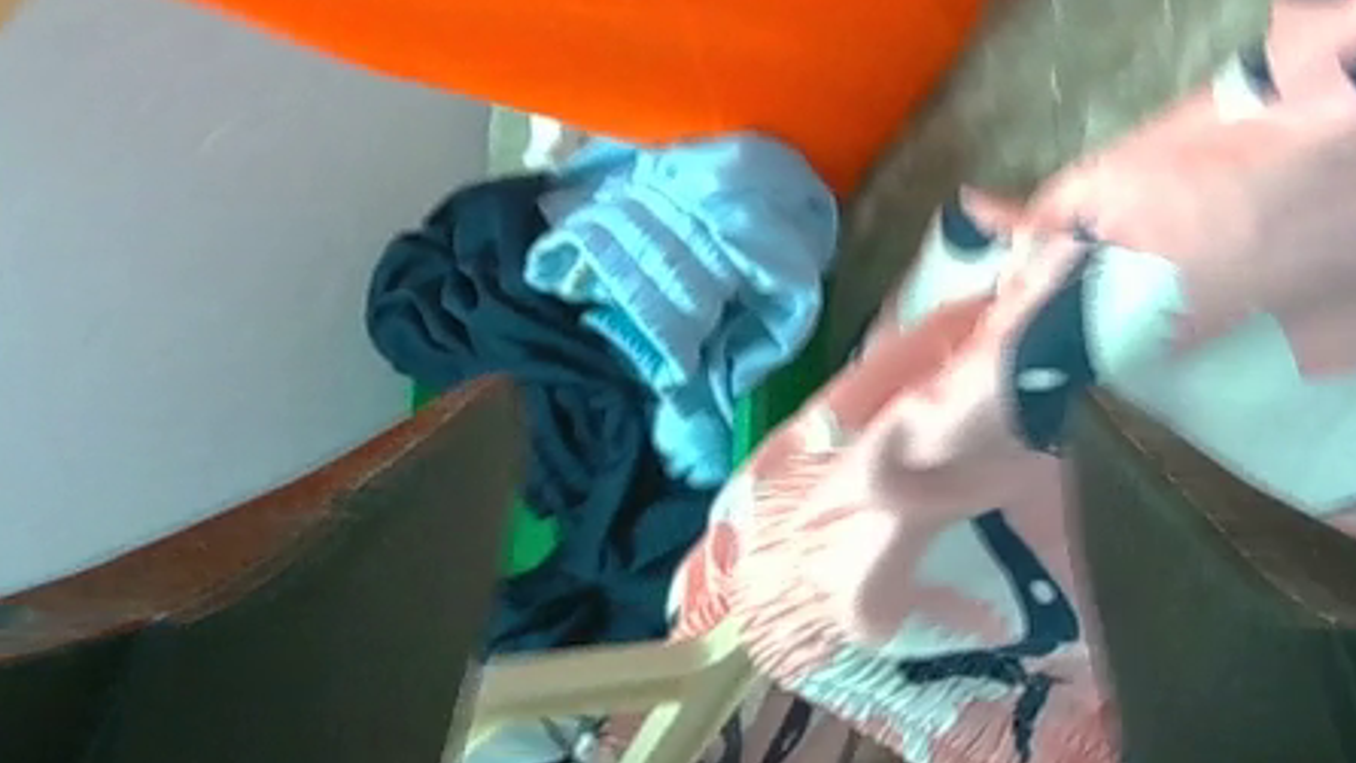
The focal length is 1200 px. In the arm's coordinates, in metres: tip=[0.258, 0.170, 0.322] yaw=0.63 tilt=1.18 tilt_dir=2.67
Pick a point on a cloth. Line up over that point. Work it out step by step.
Cloth: pixel (694, 247)
Going straight down, the gripper lands at: (978, 402)
Offset right in the image ≈ -0.276 m
Offset up in the image ≈ 0.054 m
Image right, in the arm's axes = (cos(yaw), sin(yaw)) = (cos(0.63), sin(0.63)) = (0.808, 0.589)
Image up, in the arm's axes = (-sin(yaw), cos(yaw)) = (-0.589, 0.808)
Move = offset right * image right + offset up * image up = -0.276 * (0.808, 0.589) + 0.054 * (-0.589, 0.808) = (-0.255, -0.119) m
Target = tip + move = (0.258, 0.170) + (-0.255, -0.119) = (0.003, 0.051) m
Distance to move = sqrt((-0.255)^2 + (-0.119)^2) = 0.281 m
Already lined up (within 0.02 m)? 0.281 >= 0.02, so no
